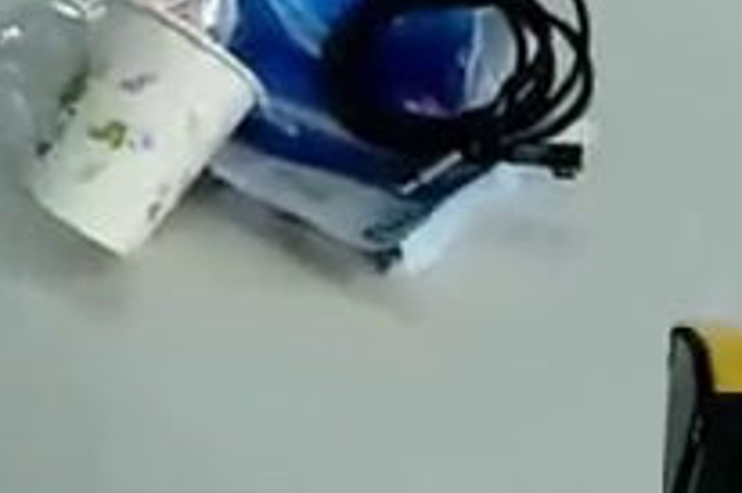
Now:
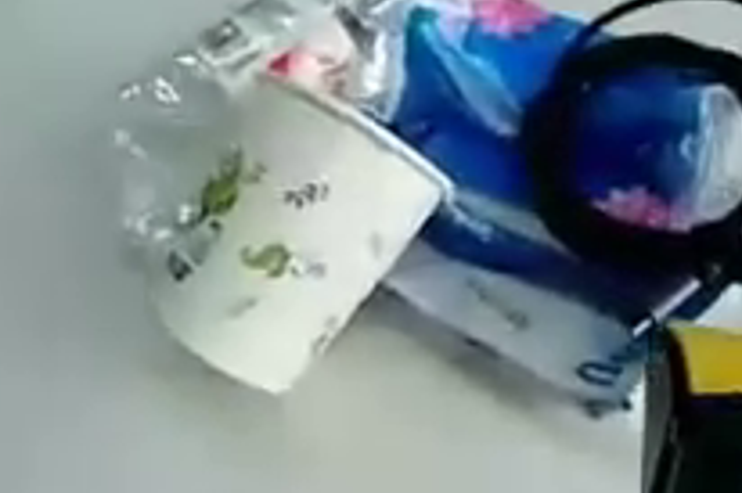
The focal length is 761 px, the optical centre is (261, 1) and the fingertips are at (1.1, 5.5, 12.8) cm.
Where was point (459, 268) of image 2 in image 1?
[273, 161]
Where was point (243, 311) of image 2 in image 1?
[90, 177]
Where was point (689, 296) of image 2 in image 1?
[450, 167]
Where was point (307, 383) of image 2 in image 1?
[145, 243]
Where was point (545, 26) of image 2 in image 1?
out of view
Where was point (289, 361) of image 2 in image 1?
[130, 223]
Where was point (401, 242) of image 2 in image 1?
[221, 132]
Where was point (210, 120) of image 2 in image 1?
[73, 45]
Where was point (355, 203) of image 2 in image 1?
[180, 93]
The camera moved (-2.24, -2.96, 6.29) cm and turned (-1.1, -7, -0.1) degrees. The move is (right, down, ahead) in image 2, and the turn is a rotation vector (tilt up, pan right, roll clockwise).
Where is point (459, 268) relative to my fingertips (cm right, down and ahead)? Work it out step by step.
Same point in image 1: (273, 161)
Lens distortion: too large to triangulate
Depth ≈ 23.1 cm
Right of the camera ≈ 6.4 cm
Down from the camera ≈ 8.7 cm
From the fingertips = (right, down, depth) − fingertips = (6.4, 8.7, 23.1) − (1.1, 5.5, 12.8) = (5.3, 3.2, 10.3) cm
Would the fingertips close on that exact spot? no
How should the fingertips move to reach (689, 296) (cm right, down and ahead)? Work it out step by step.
Same point in image 1: (450, 167)
Lens distortion: too large to triangulate
Depth ≈ 16.7 cm
Right of the camera ≈ 11.3 cm
Down from the camera ≈ 7.8 cm
From the fingertips = (right, down, depth) − fingertips = (11.3, 7.8, 16.7) − (1.1, 5.5, 12.8) = (10.2, 2.3, 3.9) cm
Would the fingertips close on that exact spot? no
